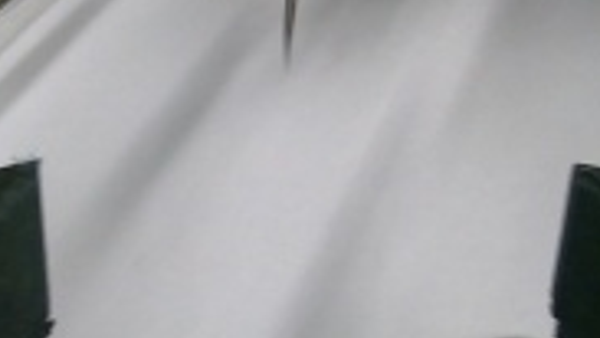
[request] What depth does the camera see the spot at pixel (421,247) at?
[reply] approximately 20.8 cm
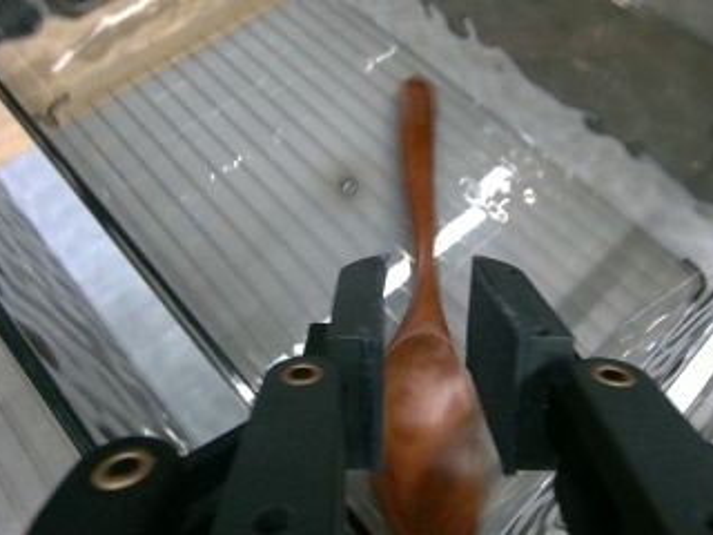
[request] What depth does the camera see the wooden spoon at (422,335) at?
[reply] approximately 16.2 cm
